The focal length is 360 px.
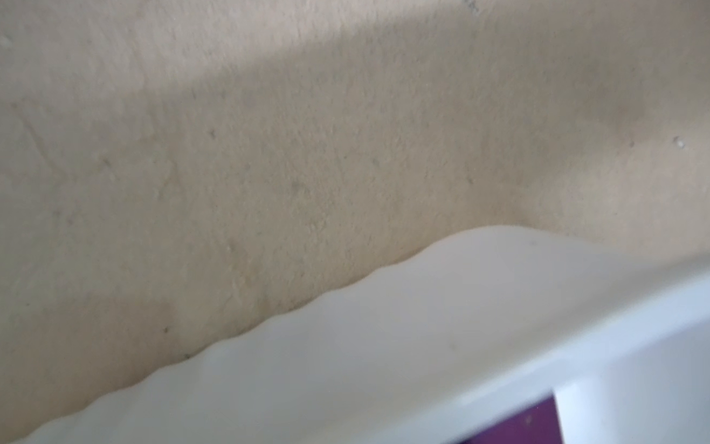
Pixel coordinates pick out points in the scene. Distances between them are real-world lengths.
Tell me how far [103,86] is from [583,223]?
137 mm

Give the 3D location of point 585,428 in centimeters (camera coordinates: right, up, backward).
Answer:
(8.2, -6.9, -13.0)

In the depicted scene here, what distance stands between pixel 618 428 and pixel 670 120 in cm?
9.6

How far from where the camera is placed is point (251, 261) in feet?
0.32

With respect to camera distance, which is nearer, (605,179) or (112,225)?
(112,225)

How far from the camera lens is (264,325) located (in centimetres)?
9.1

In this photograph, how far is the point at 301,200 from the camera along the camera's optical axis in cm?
9.7

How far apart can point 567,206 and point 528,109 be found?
0.03m

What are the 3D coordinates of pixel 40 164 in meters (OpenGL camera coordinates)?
(-0.075, 0.013, -0.084)

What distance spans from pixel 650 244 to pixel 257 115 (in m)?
0.13

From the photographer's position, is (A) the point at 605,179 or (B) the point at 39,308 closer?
(B) the point at 39,308

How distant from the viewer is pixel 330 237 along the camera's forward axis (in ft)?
0.33

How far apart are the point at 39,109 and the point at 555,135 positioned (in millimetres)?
132

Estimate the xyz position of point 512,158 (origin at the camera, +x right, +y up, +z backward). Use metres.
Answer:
(0.045, 0.017, -0.107)

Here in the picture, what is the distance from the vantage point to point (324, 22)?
9.0cm

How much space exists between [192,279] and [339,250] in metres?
0.04

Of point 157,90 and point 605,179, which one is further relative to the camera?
point 605,179

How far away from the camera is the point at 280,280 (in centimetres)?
10.1

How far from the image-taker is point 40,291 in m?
0.09

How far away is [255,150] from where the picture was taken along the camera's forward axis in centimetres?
9.2

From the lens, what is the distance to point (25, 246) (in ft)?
0.28
